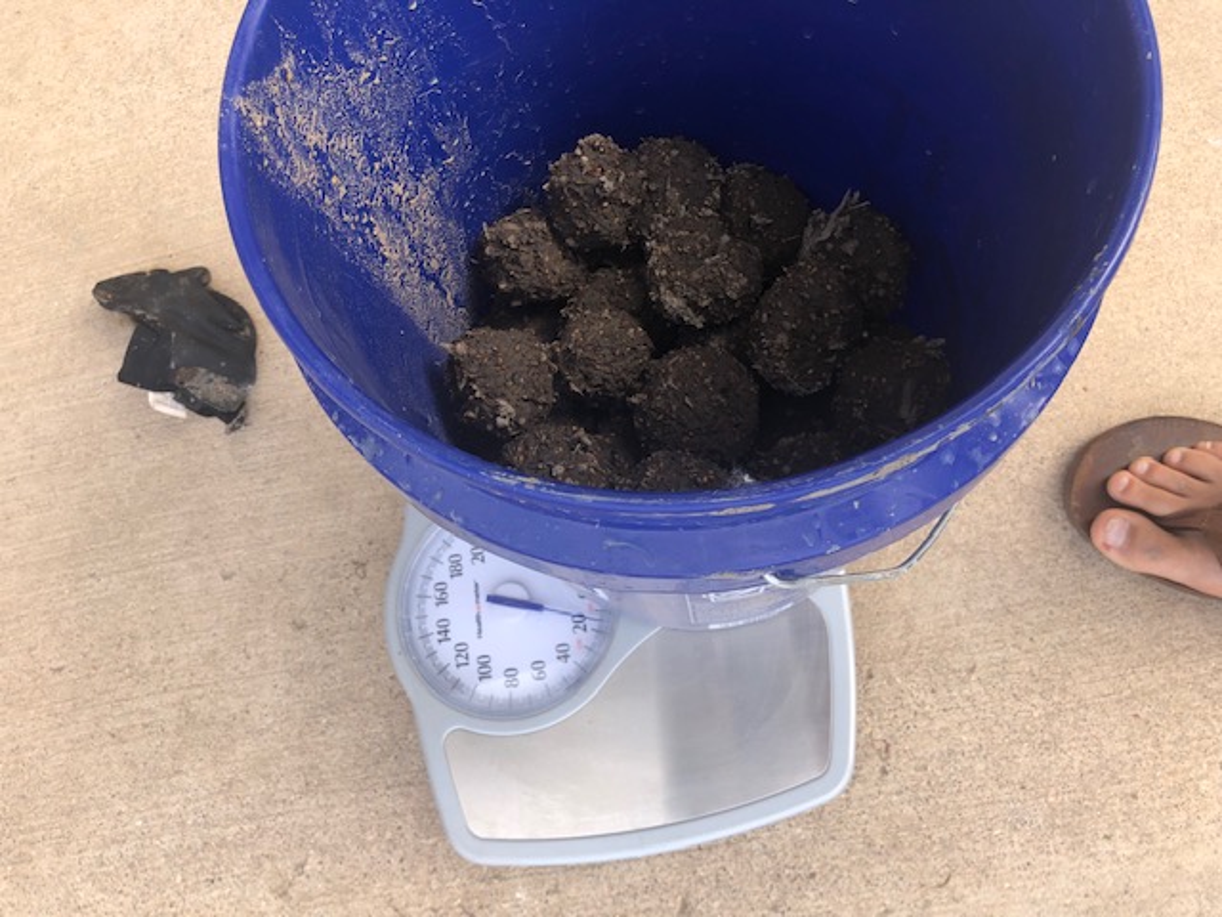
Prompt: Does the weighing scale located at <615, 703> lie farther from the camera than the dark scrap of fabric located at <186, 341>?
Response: no

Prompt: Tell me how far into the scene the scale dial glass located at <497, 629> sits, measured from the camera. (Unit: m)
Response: 0.886

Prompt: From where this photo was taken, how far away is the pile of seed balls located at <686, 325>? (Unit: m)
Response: 0.843

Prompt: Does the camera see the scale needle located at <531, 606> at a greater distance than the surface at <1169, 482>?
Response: no

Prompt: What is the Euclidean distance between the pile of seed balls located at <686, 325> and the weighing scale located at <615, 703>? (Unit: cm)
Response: 21.8

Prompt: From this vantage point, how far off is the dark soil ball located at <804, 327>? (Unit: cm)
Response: 80.8

